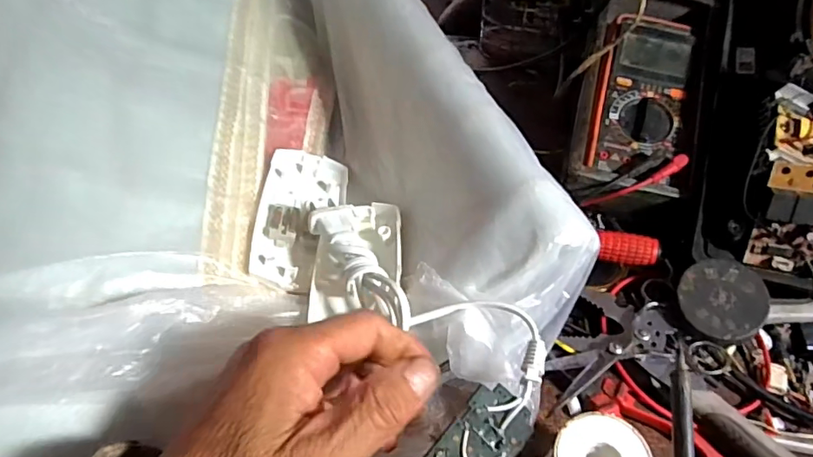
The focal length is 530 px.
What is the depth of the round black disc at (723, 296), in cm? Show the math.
Edges: (677, 301), (770, 301)
Actual size ≈ 6.1 cm
Size in the image = 770 − 677 = 93 px
Distance = focal length × actual size ÷ size in the image = 530 × 6.1 ÷ 93 = 34.8 cm
